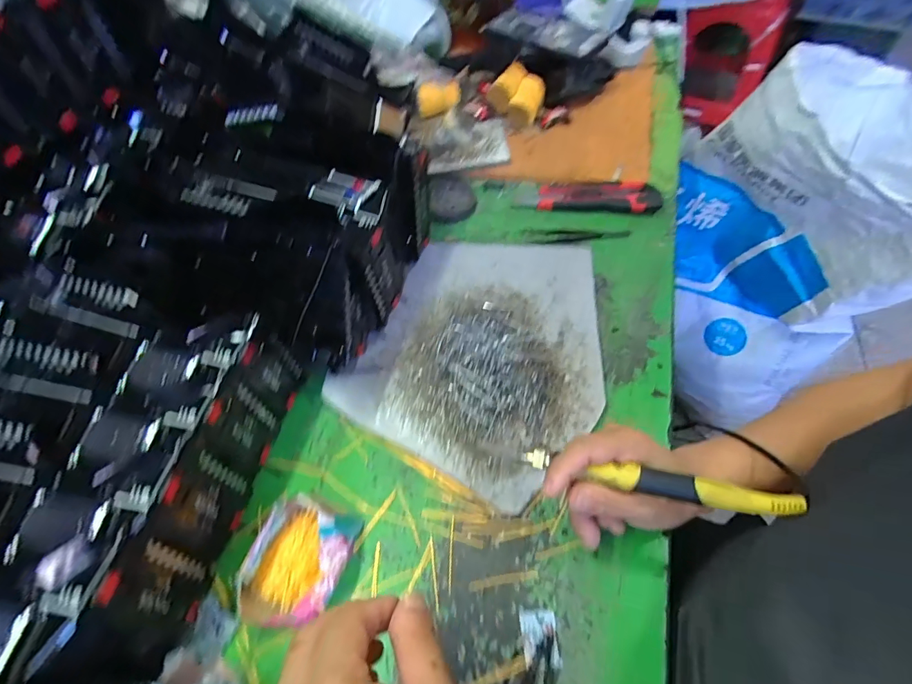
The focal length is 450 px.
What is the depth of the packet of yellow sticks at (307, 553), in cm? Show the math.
Edge pixels: (318, 501), (256, 625)
Real size parallel to the image plane ≈ 10.3 cm
Size in the image = sqrt((318 - 256)^2 + (625 - 501)^2) = 139 px
Distance = focal length * real size / size in the image = 450 * 10.3 / 139 = 33.3 cm
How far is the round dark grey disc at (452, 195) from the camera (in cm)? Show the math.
Edge pixels: (452, 173), (452, 223)
Real size parallel to the image plane ≈ 6.2 cm
Size in the image = 223 - 173 = 50 px
Distance = focal length * real size / size in the image = 450 * 6.2 / 50 = 55.8 cm
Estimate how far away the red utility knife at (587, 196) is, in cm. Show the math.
Edge pixels: (513, 198), (662, 198)
Real size parallel to the image plane ≈ 17.4 cm
Size in the image = 662 - 513 = 149 px
Distance = focal length * real size / size in the image = 450 * 17.4 / 149 = 52.6 cm
